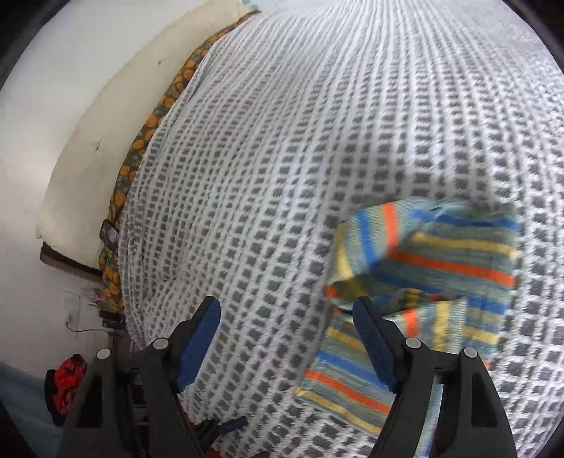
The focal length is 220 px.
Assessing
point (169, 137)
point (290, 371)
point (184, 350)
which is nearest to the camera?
point (184, 350)

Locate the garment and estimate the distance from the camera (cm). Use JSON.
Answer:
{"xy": [423, 268], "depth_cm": 18.6}

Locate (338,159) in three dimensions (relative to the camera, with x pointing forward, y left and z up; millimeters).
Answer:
(292, -77, 118)

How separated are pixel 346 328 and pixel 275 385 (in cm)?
12.3

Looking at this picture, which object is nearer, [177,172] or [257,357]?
[257,357]

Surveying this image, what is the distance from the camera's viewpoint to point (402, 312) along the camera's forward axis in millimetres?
183

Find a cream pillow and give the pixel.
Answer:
[106, 123]

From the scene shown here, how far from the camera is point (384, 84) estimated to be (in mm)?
276

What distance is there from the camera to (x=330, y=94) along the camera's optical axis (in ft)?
1.11

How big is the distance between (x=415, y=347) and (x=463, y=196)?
0.20 metres

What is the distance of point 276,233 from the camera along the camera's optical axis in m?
0.32

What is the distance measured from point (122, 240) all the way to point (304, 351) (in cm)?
55.3

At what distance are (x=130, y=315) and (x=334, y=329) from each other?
1.911 ft

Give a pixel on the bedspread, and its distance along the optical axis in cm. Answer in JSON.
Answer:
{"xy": [282, 141], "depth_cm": 36.9}

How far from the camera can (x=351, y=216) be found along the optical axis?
249mm

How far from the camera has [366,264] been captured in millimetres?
224

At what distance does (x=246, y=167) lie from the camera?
1.318ft

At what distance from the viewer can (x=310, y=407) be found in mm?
196

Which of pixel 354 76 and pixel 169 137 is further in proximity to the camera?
pixel 169 137

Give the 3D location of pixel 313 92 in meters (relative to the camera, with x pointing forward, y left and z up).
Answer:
(0.367, -0.057, 0.304)

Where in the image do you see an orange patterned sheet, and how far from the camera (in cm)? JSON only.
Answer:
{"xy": [141, 141], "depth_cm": 53.9}
